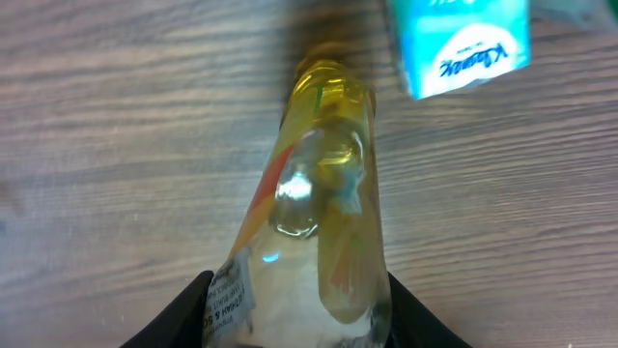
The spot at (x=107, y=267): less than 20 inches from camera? yes
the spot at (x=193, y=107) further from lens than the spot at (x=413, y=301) yes
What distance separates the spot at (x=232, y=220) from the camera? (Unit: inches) It's about 9.0 inches away.
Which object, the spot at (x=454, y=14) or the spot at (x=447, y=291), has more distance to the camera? The spot at (x=447, y=291) is farther.
